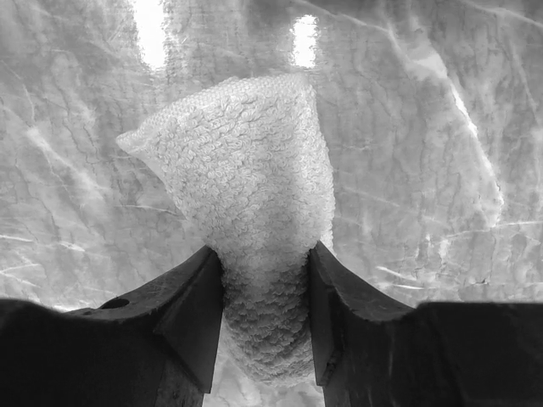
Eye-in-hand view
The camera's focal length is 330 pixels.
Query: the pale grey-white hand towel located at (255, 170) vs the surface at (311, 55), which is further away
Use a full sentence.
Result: Of the pair the pale grey-white hand towel located at (255, 170) and the surface at (311, 55), the one farther out is the surface at (311, 55).
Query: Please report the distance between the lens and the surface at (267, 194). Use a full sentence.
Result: From the lens, the surface at (267, 194) is about 11.8 centimeters away.
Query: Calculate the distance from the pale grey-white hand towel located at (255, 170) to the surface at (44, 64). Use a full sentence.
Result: The distance of the pale grey-white hand towel located at (255, 170) from the surface at (44, 64) is about 9.8 centimeters.
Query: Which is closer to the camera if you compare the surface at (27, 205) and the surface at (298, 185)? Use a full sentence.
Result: For the surface at (27, 205) versus the surface at (298, 185), closer to the camera is the surface at (298, 185).
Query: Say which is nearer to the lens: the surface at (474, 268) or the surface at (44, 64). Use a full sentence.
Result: Of the surface at (474, 268) and the surface at (44, 64), the shallower in depth is the surface at (44, 64).
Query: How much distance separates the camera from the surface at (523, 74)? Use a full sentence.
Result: The distance from the camera to the surface at (523, 74) is 14.8 centimeters.
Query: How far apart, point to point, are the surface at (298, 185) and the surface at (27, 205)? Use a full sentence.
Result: The segment joining the surface at (298, 185) and the surface at (27, 205) has a length of 12.5 centimeters.
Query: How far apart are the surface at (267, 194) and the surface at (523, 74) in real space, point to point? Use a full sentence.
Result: The Euclidean distance from the surface at (267, 194) to the surface at (523, 74) measures 13.0 centimeters.
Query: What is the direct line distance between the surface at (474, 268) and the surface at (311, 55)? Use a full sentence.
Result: The distance separating the surface at (474, 268) and the surface at (311, 55) is roughly 14.1 centimeters.
